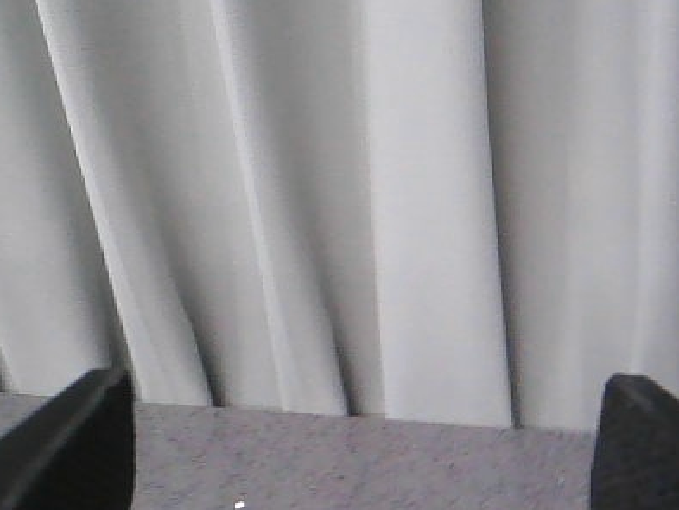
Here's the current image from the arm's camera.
I'm trying to figure out how much farther back point column 308, row 393 is than point column 671, row 317. Any idea in centimetres?
=> 12.2 cm
I'm trying to figure out how much farther back point column 247, row 332 is than point column 368, row 192. Any idea in centimetres?
=> 9.6 cm
I'm trying to figure out how much farther back point column 159, row 251 is than point column 633, row 434. Any idea in centimetres?
=> 57.5 cm
How far is point column 446, row 180 from where the picture was taken in centimetres?
=> 56.4 cm
How long would a straight line from point column 159, row 251 to point column 446, row 180 be in centimetres?
=> 24.7 cm
What distance is there between point column 671, row 317 and point column 308, row 393 in centimetres?
=> 28.5 cm
Next, the distance between point column 368, row 192 and point column 247, row 332. Give it in centimetres.
=> 17.3 cm
